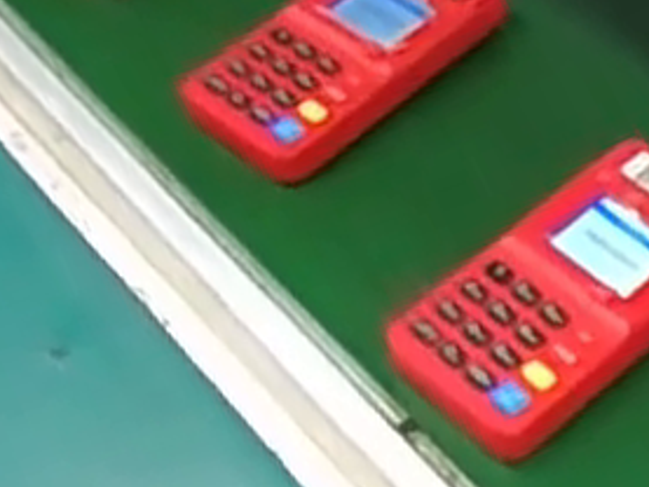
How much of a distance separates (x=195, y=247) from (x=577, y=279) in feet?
0.445

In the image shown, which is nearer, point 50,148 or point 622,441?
point 622,441

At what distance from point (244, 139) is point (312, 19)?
0.201 feet

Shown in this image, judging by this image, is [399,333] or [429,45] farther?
[429,45]

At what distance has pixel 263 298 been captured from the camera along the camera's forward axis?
0.584m

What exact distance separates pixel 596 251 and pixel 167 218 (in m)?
0.155

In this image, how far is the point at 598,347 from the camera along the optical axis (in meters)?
0.542

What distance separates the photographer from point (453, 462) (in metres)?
0.545

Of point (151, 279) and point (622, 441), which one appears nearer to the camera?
point (622, 441)

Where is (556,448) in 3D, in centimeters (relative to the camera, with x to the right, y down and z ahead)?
(7.3, 6.5, 53.6)

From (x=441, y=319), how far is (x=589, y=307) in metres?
0.048

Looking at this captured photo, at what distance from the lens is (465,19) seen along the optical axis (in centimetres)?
64.8

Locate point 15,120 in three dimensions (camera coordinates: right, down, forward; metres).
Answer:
(-0.117, -0.047, 0.664)

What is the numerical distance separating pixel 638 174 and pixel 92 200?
0.201 meters

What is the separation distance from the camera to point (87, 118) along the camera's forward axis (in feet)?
2.131

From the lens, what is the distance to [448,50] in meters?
0.650

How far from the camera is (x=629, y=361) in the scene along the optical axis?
54.8 cm

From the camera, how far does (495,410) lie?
534 millimetres

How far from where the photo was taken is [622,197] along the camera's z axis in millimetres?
576

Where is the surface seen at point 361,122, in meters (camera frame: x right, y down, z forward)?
(0.014, -0.045, 0.635)

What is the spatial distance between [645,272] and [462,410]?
0.258 ft
